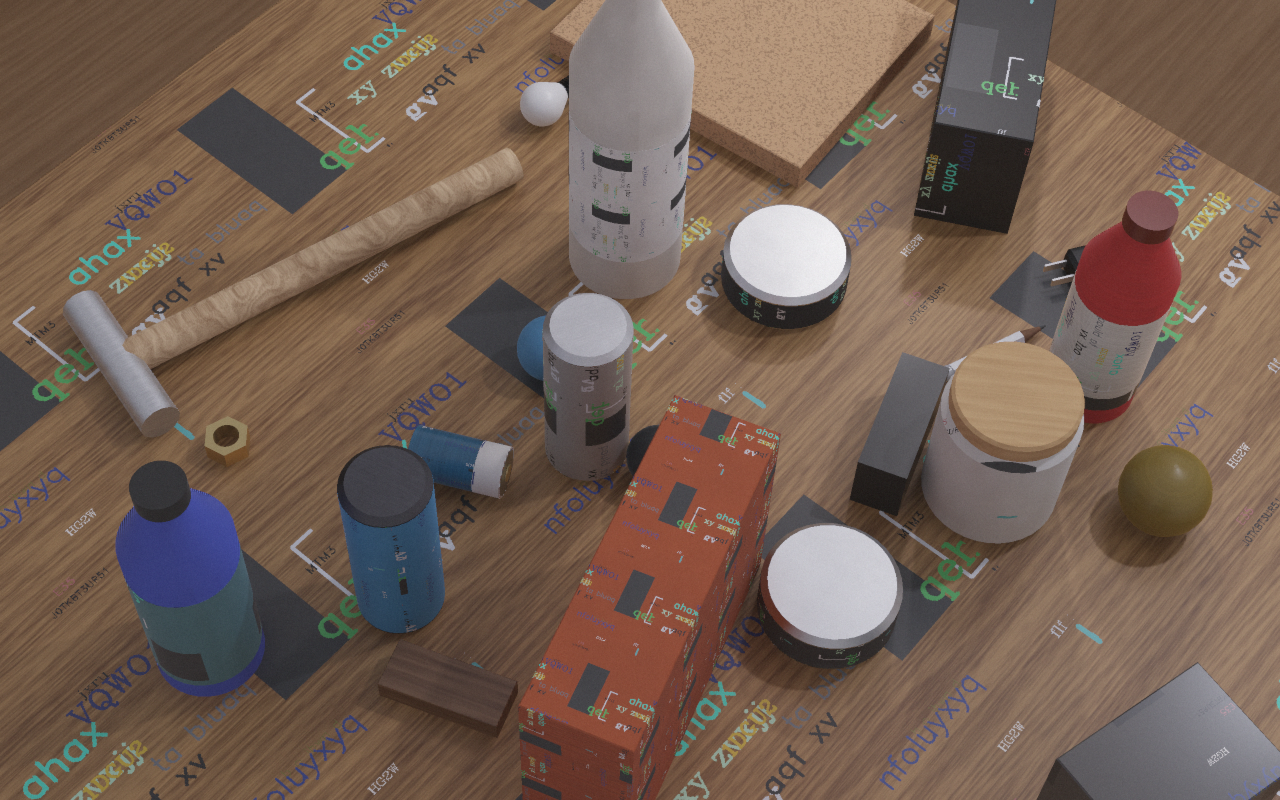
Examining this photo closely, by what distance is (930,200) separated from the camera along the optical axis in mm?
1388

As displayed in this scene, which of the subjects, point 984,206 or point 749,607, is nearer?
point 749,607

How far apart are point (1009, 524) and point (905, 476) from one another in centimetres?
7.0

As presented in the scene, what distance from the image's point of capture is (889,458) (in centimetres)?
124.0

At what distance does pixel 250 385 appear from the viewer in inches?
51.61

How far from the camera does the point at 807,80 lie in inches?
56.83

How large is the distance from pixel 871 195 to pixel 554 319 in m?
0.33

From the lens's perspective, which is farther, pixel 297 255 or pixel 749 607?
pixel 297 255

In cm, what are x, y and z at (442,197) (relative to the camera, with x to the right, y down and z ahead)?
(-13.4, -13.7, 137.2)

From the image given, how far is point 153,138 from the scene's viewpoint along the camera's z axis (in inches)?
56.10

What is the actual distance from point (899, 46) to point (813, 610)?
0.47m

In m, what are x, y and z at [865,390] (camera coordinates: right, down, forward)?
(0.147, -0.006, 1.322)

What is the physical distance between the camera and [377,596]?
1.17 meters

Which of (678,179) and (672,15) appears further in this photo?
(672,15)

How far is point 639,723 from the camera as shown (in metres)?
1.02

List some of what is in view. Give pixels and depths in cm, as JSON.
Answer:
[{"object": "can", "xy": [785, 266], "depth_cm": 133.3}]

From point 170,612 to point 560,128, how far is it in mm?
500

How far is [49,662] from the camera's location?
47.14 inches
